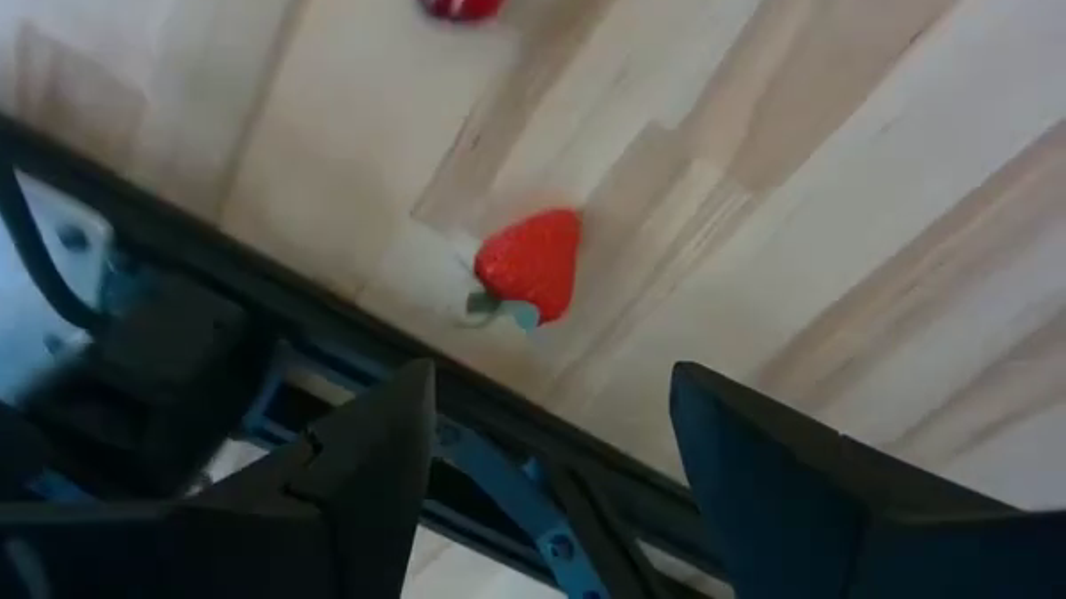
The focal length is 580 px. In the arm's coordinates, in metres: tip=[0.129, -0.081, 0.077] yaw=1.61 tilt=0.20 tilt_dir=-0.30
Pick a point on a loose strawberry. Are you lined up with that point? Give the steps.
Loose strawberry: at (530, 263)
Where the gripper would land: (553, 195)
Offset right in the image ≈ -0.008 m
Offset up in the image ≈ -0.017 m
Image right, in the arm's axes = (cos(yaw), sin(yaw)) = (cos(1.61), sin(1.61)) = (-0.039, 0.999)
Image up, in the arm's axes = (-sin(yaw), cos(yaw)) = (-0.999, -0.039)
Move = offset right × image right + offset up × image up = -0.008 × (-0.039, 0.999) + (-0.017) × (-0.999, -0.039) = (0.017, -0.007) m
New position = tip + move = (0.129, -0.081) + (0.017, -0.007) = (0.146, -0.088) m
Length of the move = √(0.017² + (-0.007)²) = 0.018 m
Lined up (within 0.02 m)? 0.018 < 0.02, so yes
